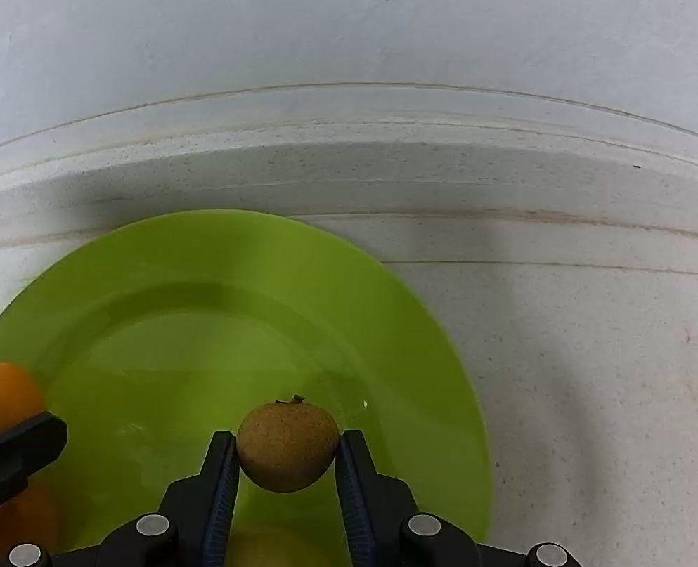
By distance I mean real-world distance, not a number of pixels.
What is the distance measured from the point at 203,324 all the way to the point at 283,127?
8.9 cm

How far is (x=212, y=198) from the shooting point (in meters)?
0.20

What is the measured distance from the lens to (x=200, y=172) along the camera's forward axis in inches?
7.18

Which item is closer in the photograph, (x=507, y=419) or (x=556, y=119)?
(x=507, y=419)

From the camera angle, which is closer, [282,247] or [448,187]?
[282,247]

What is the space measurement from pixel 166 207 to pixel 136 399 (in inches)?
3.81

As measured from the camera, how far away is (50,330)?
155 millimetres

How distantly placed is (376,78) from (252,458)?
0.486ft

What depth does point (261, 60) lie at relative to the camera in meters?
0.15

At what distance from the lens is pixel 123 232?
17.6 cm

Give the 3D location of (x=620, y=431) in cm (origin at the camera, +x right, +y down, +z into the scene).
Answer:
(11.6, 5.7, 14.8)

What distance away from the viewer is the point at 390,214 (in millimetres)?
208

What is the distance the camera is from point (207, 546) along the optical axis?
6.7 centimetres

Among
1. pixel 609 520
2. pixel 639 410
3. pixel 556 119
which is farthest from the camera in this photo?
pixel 556 119

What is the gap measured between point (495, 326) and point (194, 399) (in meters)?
0.12

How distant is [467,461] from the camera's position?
0.12 m

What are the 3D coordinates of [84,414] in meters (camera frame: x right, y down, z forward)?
(-0.104, 0.051, 0.144)

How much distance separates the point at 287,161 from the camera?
181mm

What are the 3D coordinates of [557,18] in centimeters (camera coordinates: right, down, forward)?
(8.7, -10.6, 13.5)

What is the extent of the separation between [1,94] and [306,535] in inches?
8.99

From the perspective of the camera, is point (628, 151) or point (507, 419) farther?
point (628, 151)

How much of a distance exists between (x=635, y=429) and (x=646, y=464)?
0.052 ft

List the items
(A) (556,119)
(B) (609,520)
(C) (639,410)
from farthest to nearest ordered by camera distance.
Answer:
(A) (556,119) → (C) (639,410) → (B) (609,520)
